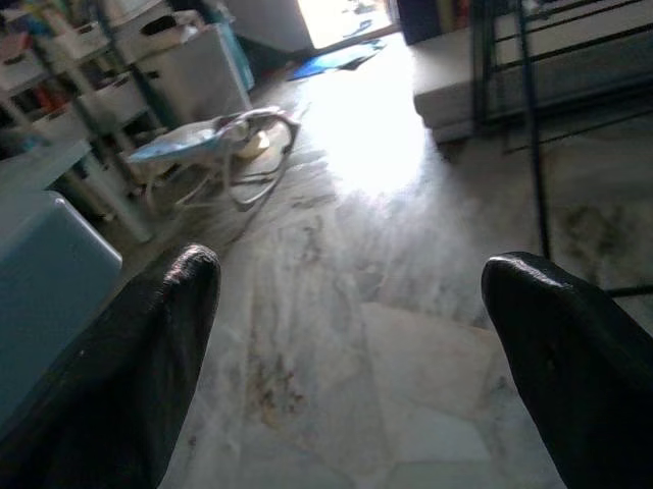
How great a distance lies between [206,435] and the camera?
2.839 ft

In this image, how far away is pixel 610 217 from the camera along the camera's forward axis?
0.96 m

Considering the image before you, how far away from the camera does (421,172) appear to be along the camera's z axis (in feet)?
4.41

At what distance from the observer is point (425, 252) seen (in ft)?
3.49

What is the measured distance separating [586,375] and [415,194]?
4.046ft

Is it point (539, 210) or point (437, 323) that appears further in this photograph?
point (437, 323)

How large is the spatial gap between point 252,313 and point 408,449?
1.755 ft

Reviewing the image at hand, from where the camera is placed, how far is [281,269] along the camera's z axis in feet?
3.92

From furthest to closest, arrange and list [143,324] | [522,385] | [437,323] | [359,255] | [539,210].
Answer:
1. [359,255]
2. [437,323]
3. [539,210]
4. [522,385]
5. [143,324]

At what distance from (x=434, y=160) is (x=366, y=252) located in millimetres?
454

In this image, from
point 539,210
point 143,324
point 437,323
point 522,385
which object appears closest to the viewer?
point 143,324

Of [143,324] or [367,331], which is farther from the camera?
[367,331]

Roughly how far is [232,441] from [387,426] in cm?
32.1

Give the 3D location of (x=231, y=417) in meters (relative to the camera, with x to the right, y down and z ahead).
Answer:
(-0.214, 0.373, 0.880)

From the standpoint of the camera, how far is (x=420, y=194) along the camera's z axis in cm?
125.6

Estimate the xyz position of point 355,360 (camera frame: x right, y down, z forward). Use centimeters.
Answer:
(5.3, 25.2, 89.0)

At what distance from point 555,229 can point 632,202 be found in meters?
0.19

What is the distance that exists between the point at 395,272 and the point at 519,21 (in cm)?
59.9

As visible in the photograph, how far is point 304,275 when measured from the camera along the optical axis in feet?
3.75

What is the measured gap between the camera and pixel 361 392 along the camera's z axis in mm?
831

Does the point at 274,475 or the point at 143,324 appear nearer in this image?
the point at 143,324

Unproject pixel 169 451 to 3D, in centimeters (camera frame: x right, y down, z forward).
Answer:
(-2.9, 3.7, 7.3)

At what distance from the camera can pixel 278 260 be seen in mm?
1232
